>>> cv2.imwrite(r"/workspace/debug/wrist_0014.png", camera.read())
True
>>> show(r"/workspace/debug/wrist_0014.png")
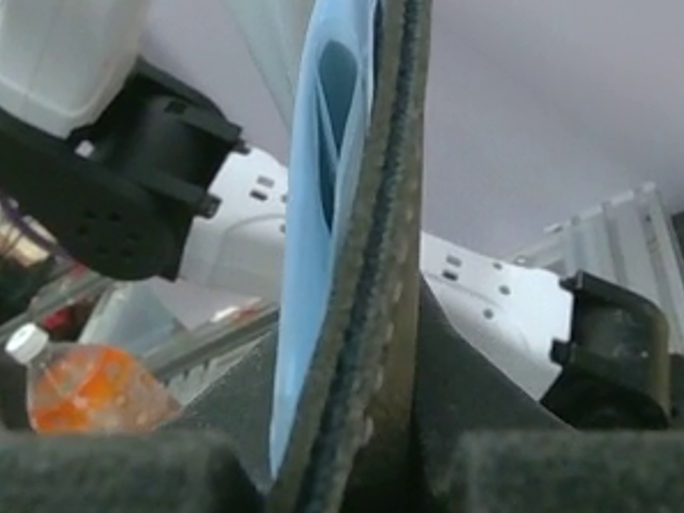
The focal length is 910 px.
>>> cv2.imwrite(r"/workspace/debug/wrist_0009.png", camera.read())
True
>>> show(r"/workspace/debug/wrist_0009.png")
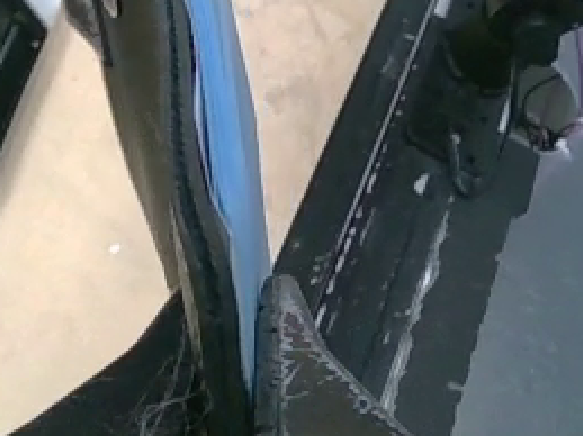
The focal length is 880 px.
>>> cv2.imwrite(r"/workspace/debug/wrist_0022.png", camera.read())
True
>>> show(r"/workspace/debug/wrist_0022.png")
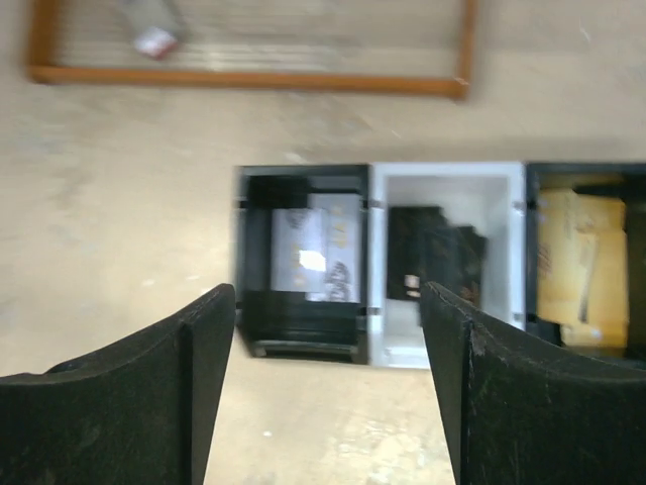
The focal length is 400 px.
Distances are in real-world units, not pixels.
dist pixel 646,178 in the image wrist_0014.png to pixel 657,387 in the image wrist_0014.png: 0.339 metres
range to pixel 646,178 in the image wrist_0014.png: 0.749 metres
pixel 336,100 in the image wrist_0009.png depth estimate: 0.652 metres
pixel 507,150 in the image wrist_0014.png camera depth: 0.756 metres
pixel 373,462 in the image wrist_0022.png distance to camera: 0.398 metres
